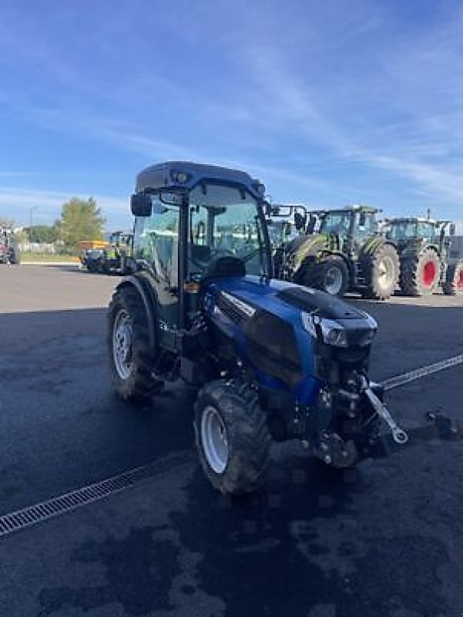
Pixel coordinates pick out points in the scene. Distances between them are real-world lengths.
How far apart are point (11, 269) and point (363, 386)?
1093 inches

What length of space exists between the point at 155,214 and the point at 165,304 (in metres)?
0.89

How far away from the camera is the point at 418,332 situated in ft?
34.2

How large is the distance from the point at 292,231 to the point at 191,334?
14267 millimetres

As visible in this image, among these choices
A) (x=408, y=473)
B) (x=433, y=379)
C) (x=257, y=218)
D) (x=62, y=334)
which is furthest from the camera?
(x=62, y=334)

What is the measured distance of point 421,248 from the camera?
16906 mm

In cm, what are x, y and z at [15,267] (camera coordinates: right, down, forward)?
(-1248, -238, 3103)

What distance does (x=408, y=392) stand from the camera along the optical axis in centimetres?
631

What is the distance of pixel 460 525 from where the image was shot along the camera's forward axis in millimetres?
3434

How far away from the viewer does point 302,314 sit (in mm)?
3691

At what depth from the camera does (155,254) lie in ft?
17.1

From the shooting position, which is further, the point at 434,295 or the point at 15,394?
the point at 434,295

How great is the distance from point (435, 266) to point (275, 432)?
15.4 meters

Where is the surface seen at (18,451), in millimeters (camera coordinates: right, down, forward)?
(-1736, 1167, 4395)

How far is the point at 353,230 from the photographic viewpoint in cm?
1541

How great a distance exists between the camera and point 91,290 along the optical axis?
18.0 meters

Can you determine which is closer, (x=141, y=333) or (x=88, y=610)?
(x=88, y=610)

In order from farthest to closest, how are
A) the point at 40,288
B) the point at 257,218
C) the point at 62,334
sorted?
1. the point at 40,288
2. the point at 62,334
3. the point at 257,218

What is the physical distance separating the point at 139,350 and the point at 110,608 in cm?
279

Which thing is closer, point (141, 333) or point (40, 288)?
point (141, 333)

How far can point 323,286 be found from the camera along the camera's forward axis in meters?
13.9

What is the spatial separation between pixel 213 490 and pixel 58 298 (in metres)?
12.4

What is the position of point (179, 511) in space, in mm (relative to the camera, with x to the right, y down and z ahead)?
(-341, 1320, 3500)
